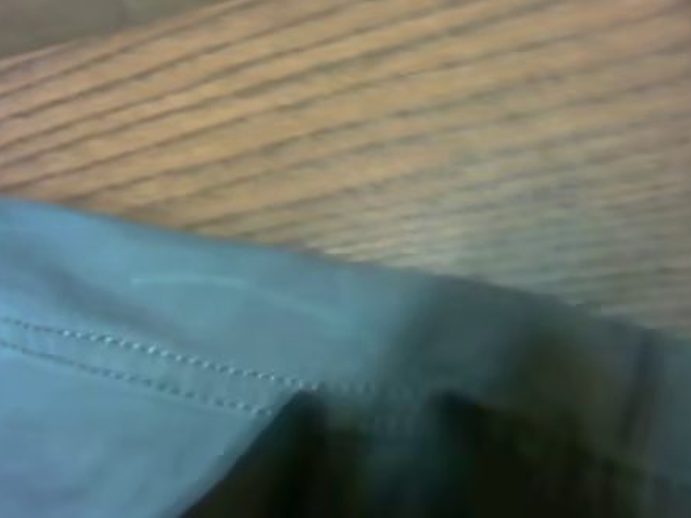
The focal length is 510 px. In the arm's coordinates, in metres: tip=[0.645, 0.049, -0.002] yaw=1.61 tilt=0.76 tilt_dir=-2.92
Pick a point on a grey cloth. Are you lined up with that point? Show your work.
Grey cloth: pixel (99, 345)
Going straight down, the gripper lands at: (368, 419)
Gap right in the image ≈ -0.056 m
Gap up in the image ≈ 0.014 m
Image right, in the arm's axes = (cos(yaw), sin(yaw)) = (cos(1.61), sin(1.61)) = (-0.039, 0.999)
Image up, in the arm's axes = (-sin(yaw), cos(yaw)) = (-0.999, -0.039)
Move = gap right · image right + gap up · image up = -0.056 · (-0.039, 0.999) + 0.014 · (-0.999, -0.039) = (-0.012, -0.056) m
Goal = tip + move = (0.645, 0.049) + (-0.012, -0.056) = (0.633, -0.007) m
Distance to move = √((-0.012)² + (-0.056)²) = 0.057 m
Lined up (within 0.02 m)? 0.057 ≥ 0.02, so no
